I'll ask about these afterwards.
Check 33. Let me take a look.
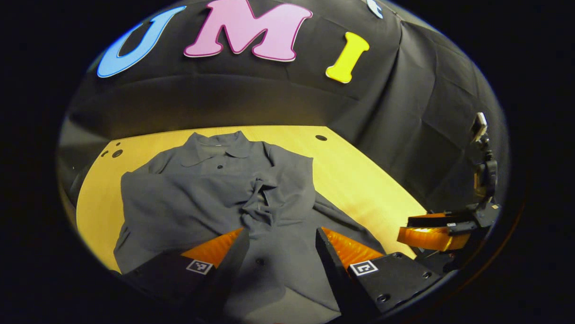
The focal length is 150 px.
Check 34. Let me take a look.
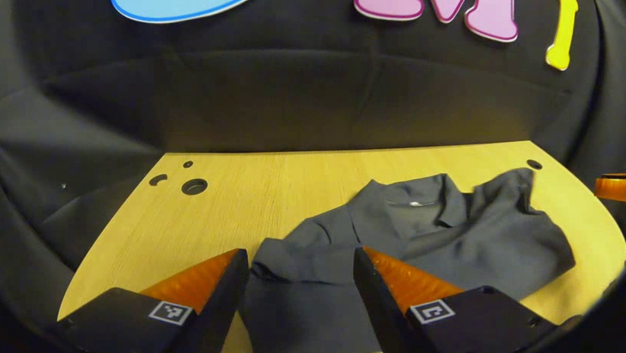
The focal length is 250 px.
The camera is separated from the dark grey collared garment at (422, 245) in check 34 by 30.7 centimeters.
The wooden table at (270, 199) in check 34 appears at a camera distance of 41.0 centimeters.
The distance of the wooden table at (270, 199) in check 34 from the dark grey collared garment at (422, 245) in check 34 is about 25.7 centimeters.
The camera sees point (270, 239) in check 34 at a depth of 31.1 centimeters.
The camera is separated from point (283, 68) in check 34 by 35.7 centimeters.
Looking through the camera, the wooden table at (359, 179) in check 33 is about 48.1 centimeters away.
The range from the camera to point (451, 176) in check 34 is 45.4 centimeters.
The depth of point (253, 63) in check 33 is 38.4 centimeters.
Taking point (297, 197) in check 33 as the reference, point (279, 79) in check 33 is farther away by 16.2 centimeters.
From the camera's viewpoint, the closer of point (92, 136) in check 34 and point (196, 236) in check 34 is point (196, 236) in check 34.
